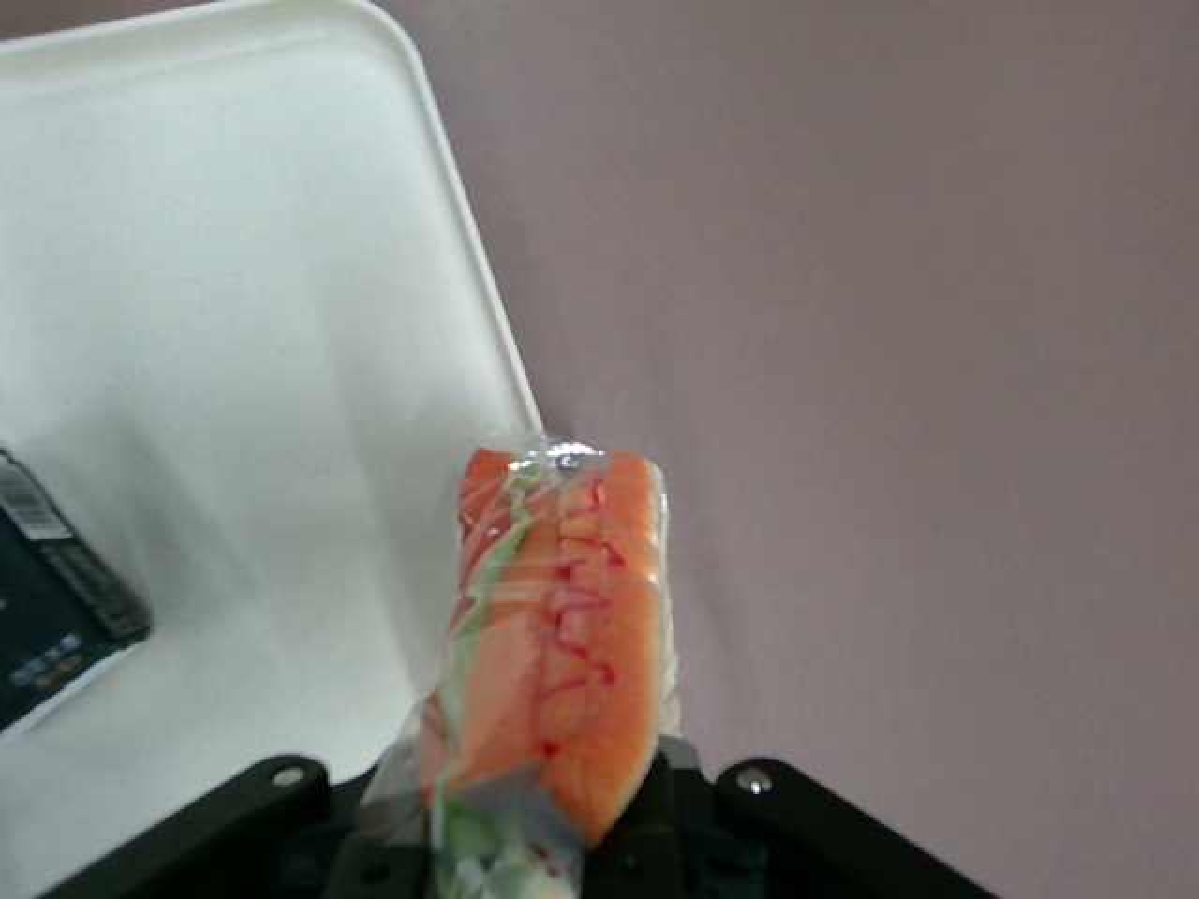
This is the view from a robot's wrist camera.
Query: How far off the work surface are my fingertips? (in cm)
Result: 9.9 cm
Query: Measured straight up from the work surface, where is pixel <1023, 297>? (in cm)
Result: 0.0 cm
